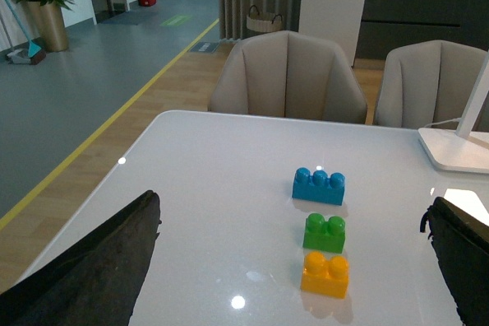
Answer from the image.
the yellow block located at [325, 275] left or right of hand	Right.
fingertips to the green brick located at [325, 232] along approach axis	28.3 cm.
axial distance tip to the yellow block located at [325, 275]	20.8 cm.
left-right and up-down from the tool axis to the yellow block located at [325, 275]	Right: 7.5 cm, then down: 31.1 cm.
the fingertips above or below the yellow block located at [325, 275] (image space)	Above.
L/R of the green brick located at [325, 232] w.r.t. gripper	Right.
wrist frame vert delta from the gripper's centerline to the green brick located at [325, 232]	Down: 31.0 cm.
